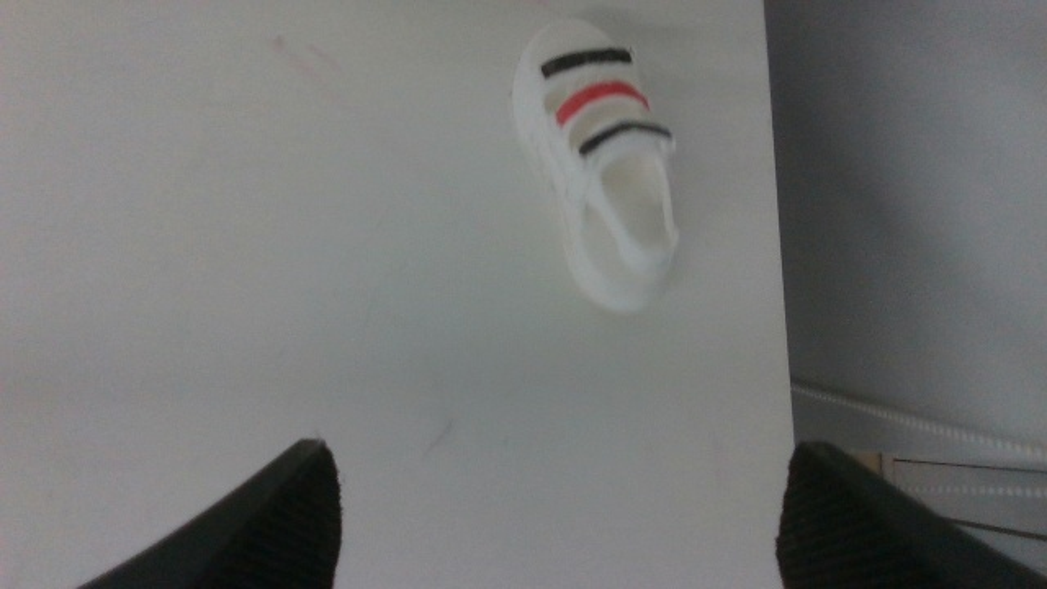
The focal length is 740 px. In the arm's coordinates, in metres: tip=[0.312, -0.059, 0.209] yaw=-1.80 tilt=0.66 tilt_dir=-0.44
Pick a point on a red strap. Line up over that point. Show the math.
Red strap: at (606, 89)
Spot straight below the gripper: (463, 510)
Gap right in the picture ≈ 0.049 m
Gap up in the picture ≈ 0.162 m
Picture right, in the arm's axes = (cos(yaw), sin(yaw)) = (cos(-1.80), sin(-1.80)) = (-0.227, -0.974)
Picture up, in the arm's axes = (-sin(yaw), cos(yaw)) = (0.974, -0.227)
Move = gap right × picture right + gap up × picture up = 0.049 × (-0.227, -0.974) + 0.162 × (0.974, -0.227) = (0.147, -0.084) m
Goal = tip + move = (0.312, -0.059) + (0.147, -0.084) = (0.459, -0.143) m
Distance to move = √(0.147² + (-0.084)²) = 0.169 m
Already lined up (within 0.02 m)? 0.169 ≥ 0.02, so no
